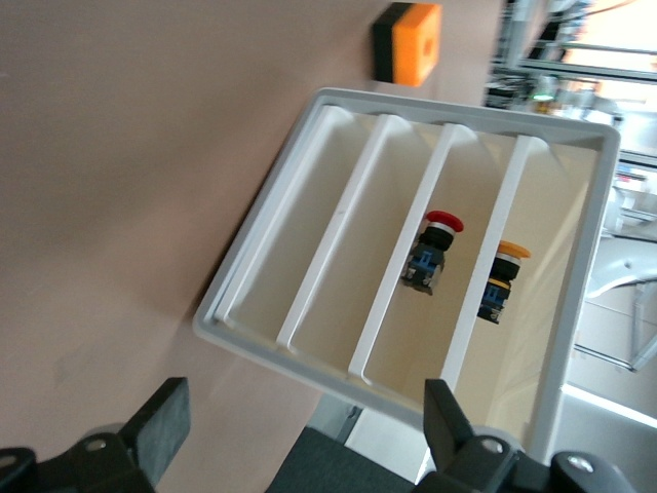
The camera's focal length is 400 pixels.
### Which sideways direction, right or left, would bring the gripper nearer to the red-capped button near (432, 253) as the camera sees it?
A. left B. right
B

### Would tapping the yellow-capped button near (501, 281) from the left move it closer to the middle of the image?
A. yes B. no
B

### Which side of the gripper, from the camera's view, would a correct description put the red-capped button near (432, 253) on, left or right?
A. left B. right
B

